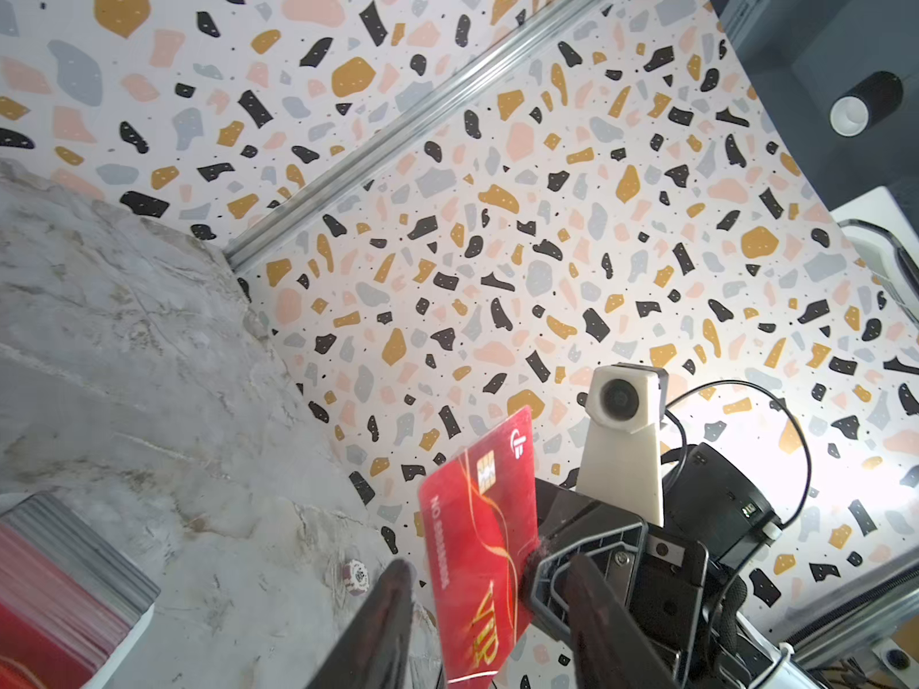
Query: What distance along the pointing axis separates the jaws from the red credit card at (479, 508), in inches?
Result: about 0.9 inches
